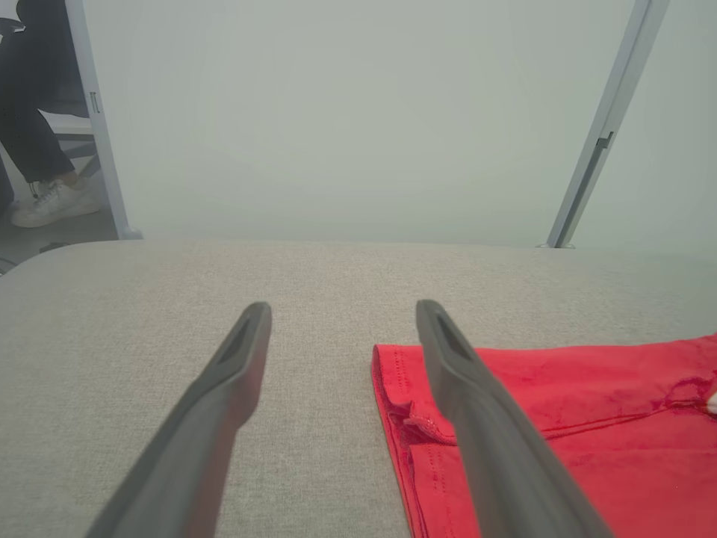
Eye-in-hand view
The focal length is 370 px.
**How far off is point (461, 90) from whoever took this picture in m?**
approximately 0.718 metres

**Point (154, 480) vs point (167, 380), which is nearer the lens?**
point (154, 480)

**I want to know how far point (260, 469) is from the camera. (in m)**
approximately 0.212 metres

**Which lies at a shorter distance from the camera: point (308, 433) or point (220, 218)?**
point (308, 433)

**distance from camera to point (199, 134) in m?**
approximately 0.695 metres

